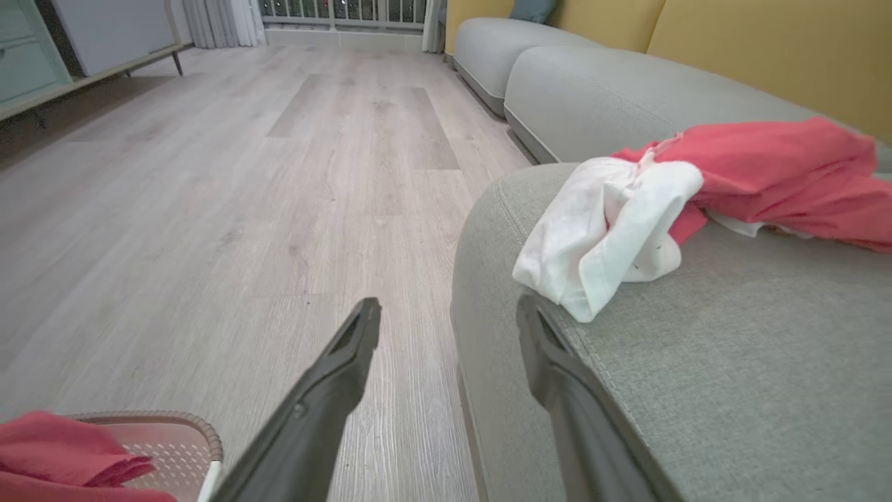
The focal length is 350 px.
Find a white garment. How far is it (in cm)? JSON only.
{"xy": [580, 256], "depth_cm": 22.9}
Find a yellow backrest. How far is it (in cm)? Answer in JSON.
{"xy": [800, 47], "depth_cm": 95.9}
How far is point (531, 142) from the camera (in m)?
1.310
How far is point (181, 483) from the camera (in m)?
0.373
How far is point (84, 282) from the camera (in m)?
0.715
